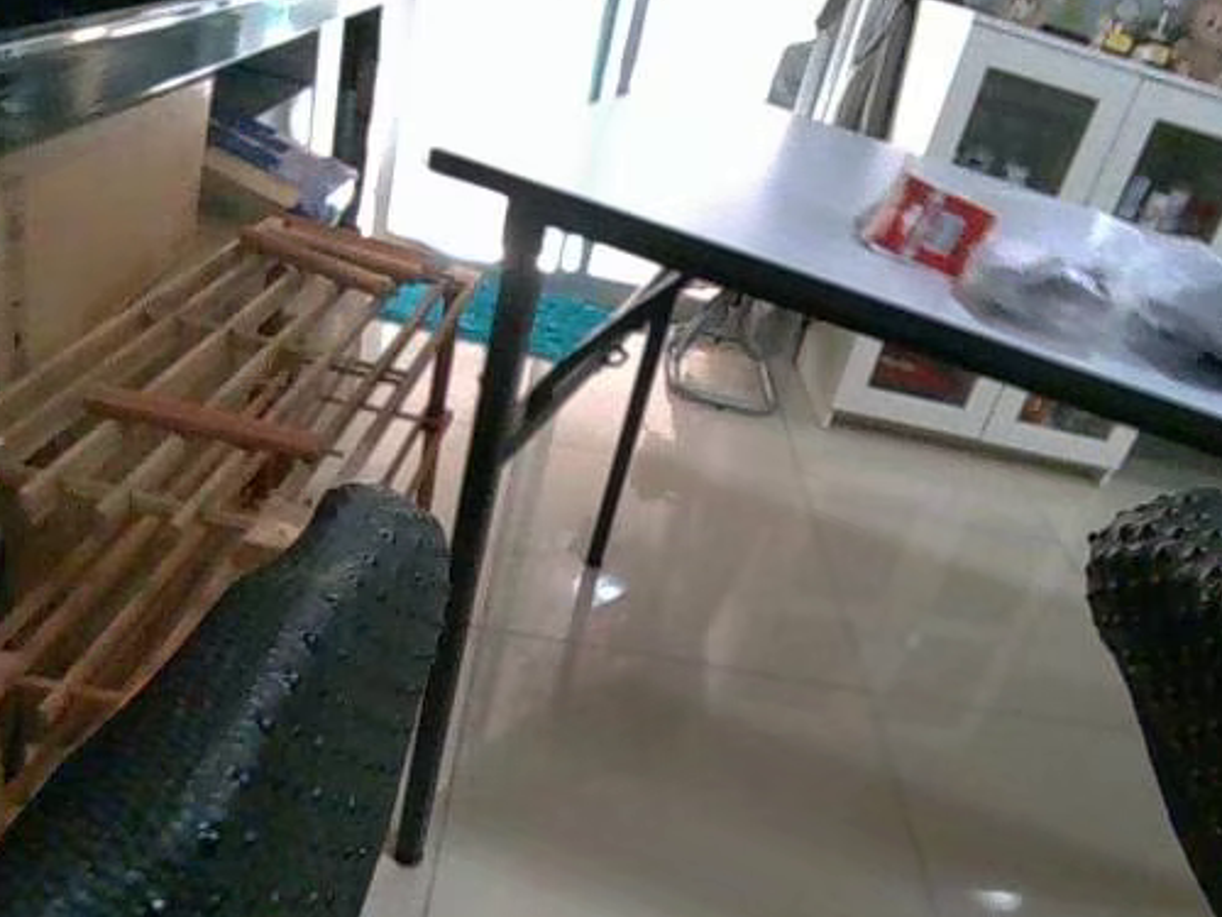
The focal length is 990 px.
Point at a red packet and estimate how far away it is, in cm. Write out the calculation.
Position in the image: (922, 223)
Opposite edges: (910, 259), (944, 192)
Size in the image = √((944 - 910)² + (259 - 192)²) = 75 px
Physical size ≈ 4.8 cm
Depth = focal length × physical size / size in the image = 990 × 4.8 / 75 = 63.4 cm
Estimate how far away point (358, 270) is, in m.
0.97
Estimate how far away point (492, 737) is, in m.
1.08
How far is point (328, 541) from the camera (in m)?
0.08
